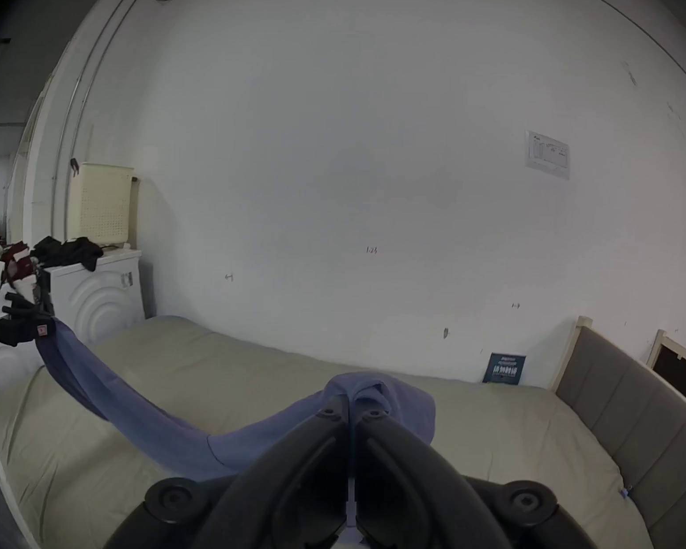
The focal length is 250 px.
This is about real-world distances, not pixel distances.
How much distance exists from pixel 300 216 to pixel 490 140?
0.811 m

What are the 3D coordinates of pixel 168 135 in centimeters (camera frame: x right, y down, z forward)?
(-101.2, -80.8, 108.4)

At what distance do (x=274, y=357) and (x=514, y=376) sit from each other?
1041 millimetres

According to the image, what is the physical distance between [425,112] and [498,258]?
0.631 meters

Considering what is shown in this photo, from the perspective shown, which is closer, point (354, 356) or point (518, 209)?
point (518, 209)

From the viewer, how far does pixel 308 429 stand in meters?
0.077

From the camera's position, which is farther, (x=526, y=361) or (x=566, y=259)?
(x=526, y=361)

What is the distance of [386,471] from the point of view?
0.061 meters

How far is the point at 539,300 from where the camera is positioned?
812 mm

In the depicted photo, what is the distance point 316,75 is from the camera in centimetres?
87.0

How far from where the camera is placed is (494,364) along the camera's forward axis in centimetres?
89.1

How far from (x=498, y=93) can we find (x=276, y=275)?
1.215 metres

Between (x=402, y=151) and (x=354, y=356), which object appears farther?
(x=354, y=356)

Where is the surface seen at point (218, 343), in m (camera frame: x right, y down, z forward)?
(-0.546, 0.295, 0.988)

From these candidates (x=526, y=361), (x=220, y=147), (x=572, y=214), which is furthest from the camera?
(x=220, y=147)

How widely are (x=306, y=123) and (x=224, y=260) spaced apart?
2.311 feet

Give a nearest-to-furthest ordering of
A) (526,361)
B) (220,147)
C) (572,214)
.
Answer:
(572,214)
(526,361)
(220,147)

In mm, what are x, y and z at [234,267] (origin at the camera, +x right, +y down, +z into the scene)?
(-498, -37, 1087)

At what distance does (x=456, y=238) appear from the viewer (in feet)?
2.823

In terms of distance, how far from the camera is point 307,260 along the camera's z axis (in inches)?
39.43

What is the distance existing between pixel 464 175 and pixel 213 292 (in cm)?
122.1

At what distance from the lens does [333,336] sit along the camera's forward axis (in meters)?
1.027

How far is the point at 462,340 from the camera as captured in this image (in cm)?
91.0
